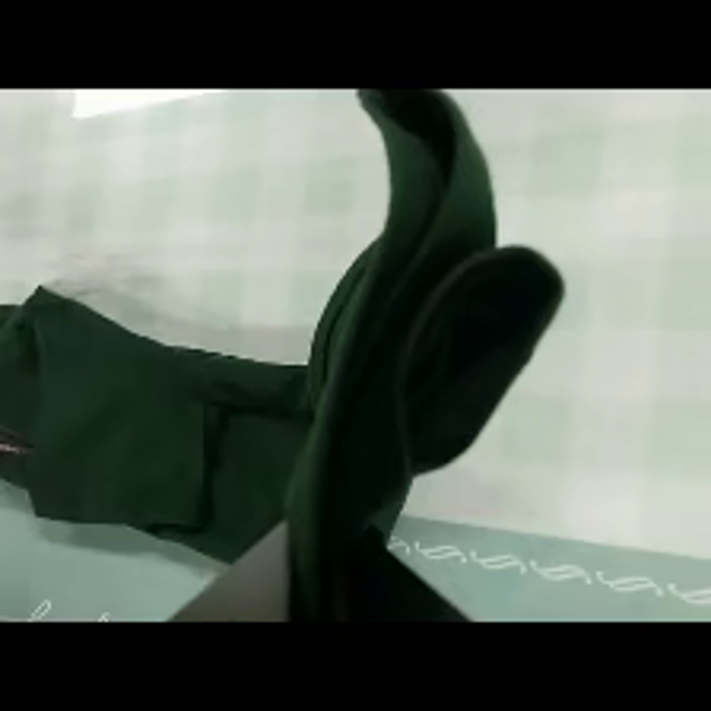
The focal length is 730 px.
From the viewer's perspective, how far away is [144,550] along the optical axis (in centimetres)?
52.9

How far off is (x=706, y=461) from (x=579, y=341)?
0.289ft

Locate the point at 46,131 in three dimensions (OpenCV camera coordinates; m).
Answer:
(-0.230, -0.231, 0.639)

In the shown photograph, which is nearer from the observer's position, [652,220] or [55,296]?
[652,220]

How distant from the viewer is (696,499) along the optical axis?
366 millimetres

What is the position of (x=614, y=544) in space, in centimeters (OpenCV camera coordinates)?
(16.1, 7.9, 38.4)

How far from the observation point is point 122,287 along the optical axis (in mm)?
575

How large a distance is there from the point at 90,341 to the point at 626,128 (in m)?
0.39

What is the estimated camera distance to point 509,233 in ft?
1.40

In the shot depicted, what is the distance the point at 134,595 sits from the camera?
1.730ft

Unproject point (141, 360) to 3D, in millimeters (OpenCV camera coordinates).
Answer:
(-123, -26, 536)

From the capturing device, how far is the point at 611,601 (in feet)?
1.25

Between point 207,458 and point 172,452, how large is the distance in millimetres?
29

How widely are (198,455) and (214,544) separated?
61 mm

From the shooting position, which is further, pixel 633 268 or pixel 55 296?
pixel 55 296

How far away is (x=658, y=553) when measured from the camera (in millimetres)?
373

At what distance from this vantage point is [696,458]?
1.206 ft

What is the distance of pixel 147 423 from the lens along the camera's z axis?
1.721ft

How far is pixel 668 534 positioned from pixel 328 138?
1.053ft

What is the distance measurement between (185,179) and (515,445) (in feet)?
1.05
